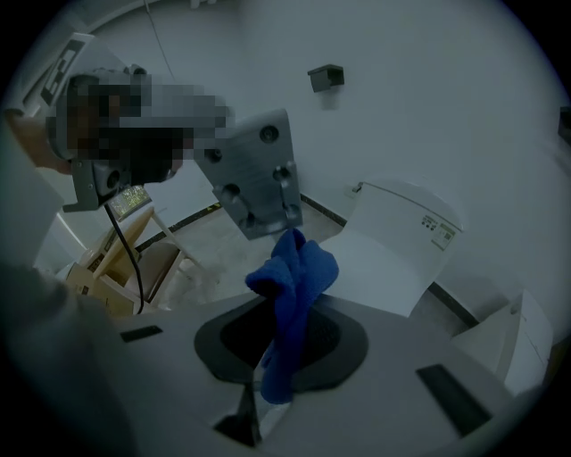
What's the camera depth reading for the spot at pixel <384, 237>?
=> ~44.7 cm
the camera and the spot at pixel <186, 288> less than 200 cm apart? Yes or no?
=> yes
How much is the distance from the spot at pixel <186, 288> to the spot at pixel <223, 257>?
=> ~42.5 cm
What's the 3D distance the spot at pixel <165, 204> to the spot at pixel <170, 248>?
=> ~105.5 cm
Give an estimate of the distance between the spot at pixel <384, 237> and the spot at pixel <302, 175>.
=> ~95.3 cm
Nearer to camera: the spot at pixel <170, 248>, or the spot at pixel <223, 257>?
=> the spot at pixel <170, 248>
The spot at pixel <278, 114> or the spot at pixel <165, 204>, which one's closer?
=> the spot at pixel <278, 114>
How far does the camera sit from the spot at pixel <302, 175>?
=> ~120.8 cm
